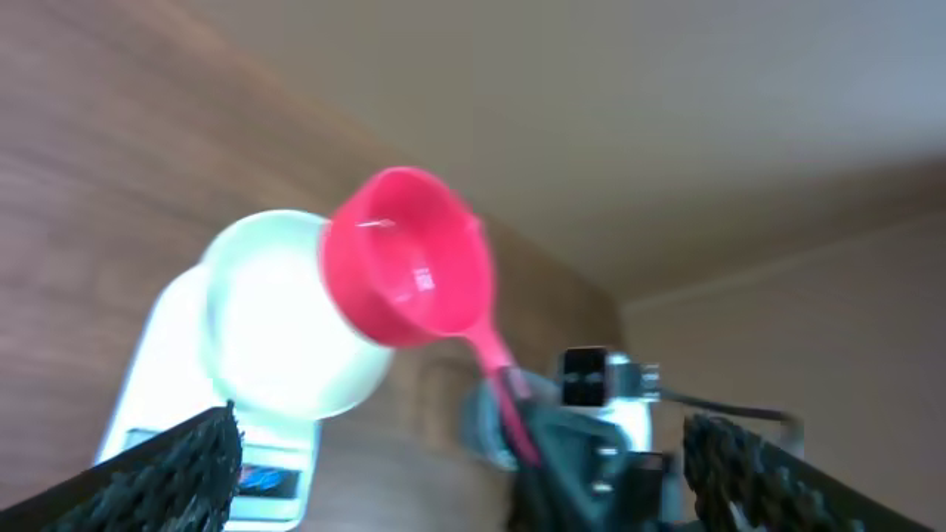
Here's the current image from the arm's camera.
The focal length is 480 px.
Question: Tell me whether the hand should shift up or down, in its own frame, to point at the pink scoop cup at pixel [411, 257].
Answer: down

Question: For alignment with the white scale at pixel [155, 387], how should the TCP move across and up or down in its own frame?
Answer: left: 233 mm / down: 160 mm

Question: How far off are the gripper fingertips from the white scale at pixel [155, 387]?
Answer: 347 mm

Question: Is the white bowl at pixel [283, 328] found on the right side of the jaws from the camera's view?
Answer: no

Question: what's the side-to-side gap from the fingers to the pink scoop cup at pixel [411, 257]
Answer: left: 34 mm

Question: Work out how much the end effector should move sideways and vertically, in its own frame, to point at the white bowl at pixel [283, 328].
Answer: left: 169 mm / down: 162 mm

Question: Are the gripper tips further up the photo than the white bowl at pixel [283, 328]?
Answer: no

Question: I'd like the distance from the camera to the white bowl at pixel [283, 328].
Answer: 423 mm

